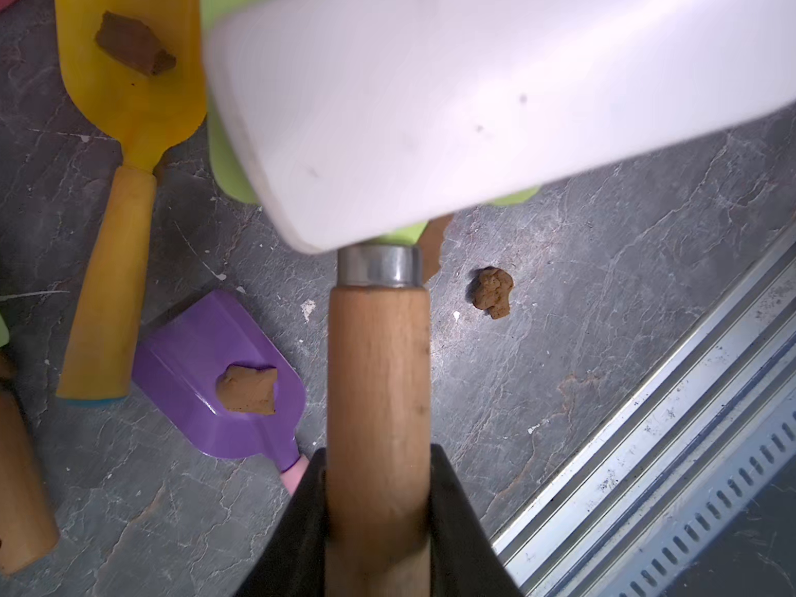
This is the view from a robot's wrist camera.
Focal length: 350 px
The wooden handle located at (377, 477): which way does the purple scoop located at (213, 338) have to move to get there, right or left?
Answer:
Right
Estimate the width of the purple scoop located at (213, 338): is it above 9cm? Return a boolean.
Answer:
False
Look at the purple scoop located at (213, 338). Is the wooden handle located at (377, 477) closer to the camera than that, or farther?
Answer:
Closer
